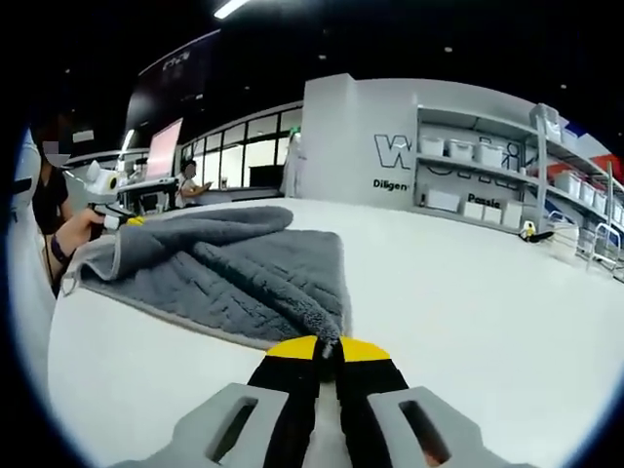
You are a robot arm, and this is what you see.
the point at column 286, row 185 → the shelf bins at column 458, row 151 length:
215cm
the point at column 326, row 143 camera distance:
262cm
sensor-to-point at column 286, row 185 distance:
265cm
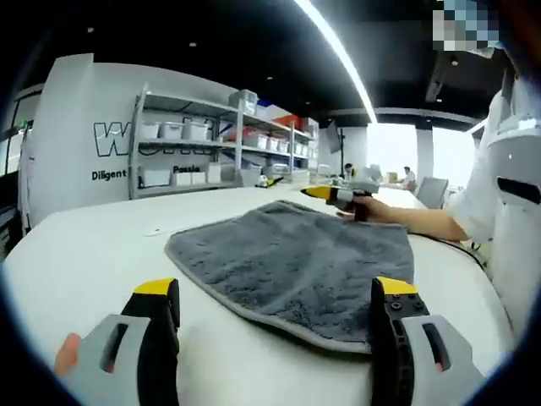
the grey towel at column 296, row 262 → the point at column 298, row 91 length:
419cm
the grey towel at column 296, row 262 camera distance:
20cm
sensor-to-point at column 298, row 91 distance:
347cm
